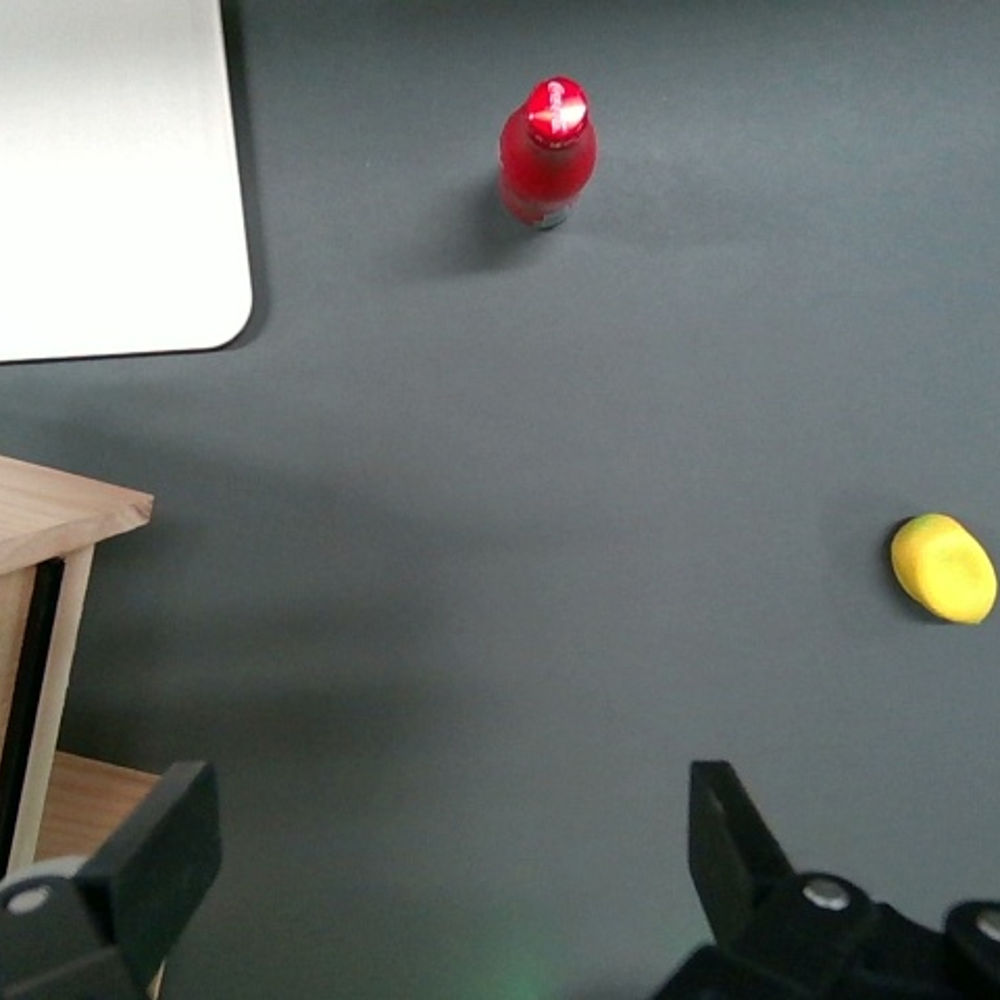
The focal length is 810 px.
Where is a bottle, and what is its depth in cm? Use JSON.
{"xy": [548, 140], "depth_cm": 36.9}
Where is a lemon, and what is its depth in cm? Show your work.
Location: (940, 563)
Endpoints: (902, 527), (988, 613)
Size in pixels = sqrt((988 - 902)^2 + (613 - 527)^2) = 122 px
Actual size: about 8.2 cm
Distance from the camera = focal length * actual size / size in pixels = 810 * 8.2 / 122 = 54.4 cm
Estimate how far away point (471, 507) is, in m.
0.58
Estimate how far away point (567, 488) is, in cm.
57.7
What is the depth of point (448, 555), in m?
0.58
